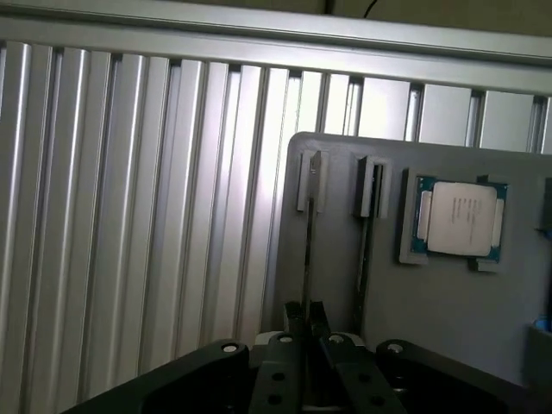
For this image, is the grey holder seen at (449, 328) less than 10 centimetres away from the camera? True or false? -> false
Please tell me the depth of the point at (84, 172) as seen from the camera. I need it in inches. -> 8.9 inches
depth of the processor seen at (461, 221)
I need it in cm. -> 19.7 centimetres
